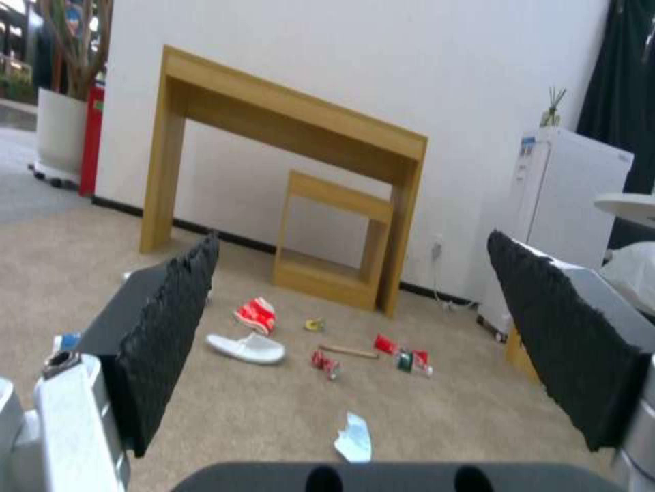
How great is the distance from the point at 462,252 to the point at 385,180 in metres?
0.857

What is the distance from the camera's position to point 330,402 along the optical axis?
0.989m

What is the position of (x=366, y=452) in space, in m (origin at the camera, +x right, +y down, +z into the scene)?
(0.101, 0.393, 0.824)

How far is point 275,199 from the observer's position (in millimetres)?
2272

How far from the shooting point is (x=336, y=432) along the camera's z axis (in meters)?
0.879

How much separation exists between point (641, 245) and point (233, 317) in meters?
2.875

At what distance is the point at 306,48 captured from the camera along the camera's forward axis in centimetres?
214.3

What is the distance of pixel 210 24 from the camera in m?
2.059

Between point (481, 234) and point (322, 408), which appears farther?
point (481, 234)

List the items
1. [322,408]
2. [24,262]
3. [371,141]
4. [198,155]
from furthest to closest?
[198,155]
[371,141]
[24,262]
[322,408]

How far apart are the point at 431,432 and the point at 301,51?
1.869 metres

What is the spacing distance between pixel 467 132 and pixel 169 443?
2331 mm

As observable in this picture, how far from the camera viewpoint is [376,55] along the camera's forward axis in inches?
86.58

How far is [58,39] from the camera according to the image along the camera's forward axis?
86.90 inches

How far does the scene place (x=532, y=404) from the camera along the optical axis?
1.360 metres

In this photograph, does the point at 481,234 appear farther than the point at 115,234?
Yes

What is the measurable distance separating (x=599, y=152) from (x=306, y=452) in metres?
2.081

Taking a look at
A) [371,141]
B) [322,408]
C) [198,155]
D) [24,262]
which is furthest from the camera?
[198,155]

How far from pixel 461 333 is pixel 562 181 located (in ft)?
2.889

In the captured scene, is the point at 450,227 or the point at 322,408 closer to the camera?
the point at 322,408

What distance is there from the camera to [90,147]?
7.122ft

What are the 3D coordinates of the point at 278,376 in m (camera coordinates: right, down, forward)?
(-0.154, 0.309, 1.033)

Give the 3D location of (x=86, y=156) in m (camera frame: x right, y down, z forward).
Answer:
(-1.622, -0.452, 2.174)
